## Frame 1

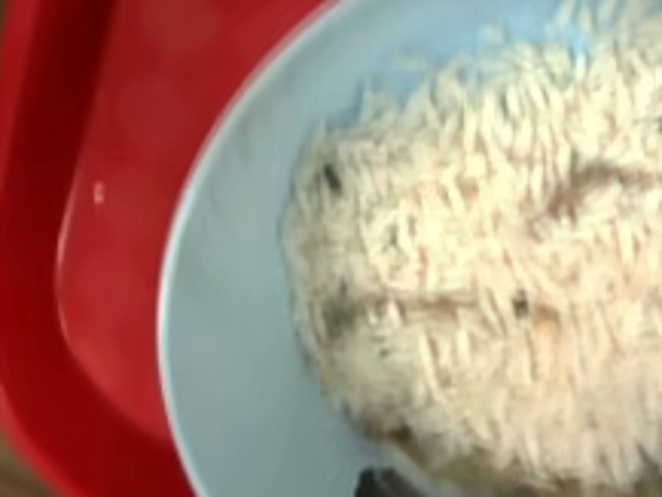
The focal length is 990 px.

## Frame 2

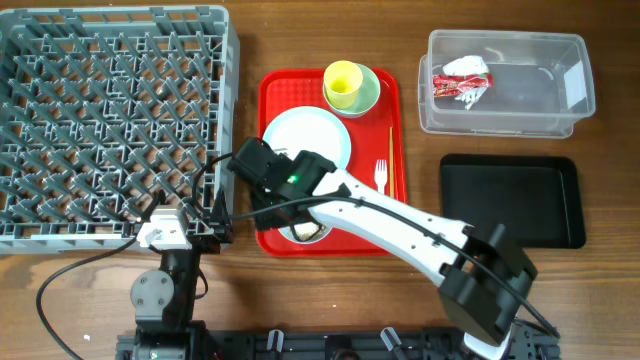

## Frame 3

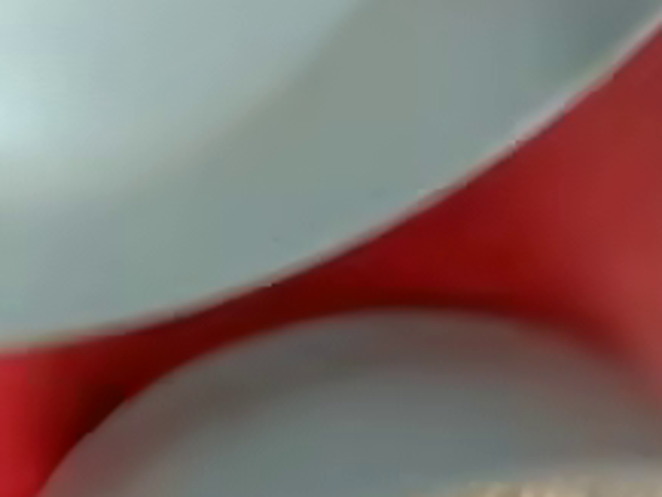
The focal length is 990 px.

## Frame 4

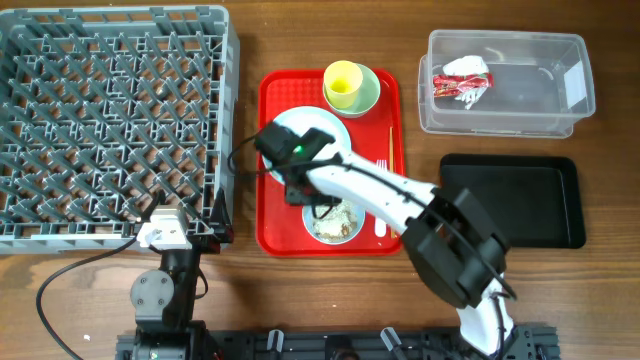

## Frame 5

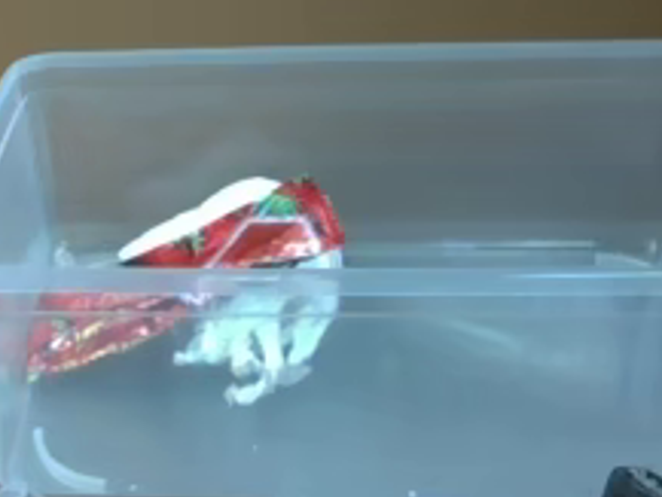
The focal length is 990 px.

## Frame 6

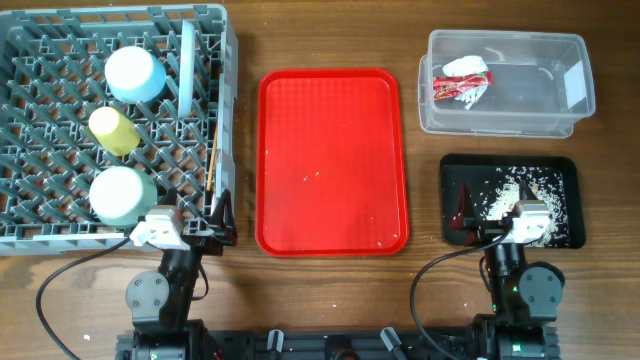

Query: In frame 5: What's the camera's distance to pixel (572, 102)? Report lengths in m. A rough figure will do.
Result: ~0.46 m
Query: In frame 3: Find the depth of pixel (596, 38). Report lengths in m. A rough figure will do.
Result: ~0.09 m
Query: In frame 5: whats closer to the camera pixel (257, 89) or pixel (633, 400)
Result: pixel (633, 400)
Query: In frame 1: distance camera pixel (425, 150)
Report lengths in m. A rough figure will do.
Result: ~0.17 m
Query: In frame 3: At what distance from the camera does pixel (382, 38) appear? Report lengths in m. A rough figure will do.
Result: ~0.10 m
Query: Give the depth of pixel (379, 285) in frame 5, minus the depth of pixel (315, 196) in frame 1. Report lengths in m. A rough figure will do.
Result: 0.11 m
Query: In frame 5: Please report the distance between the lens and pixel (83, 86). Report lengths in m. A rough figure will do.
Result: ~0.42 m
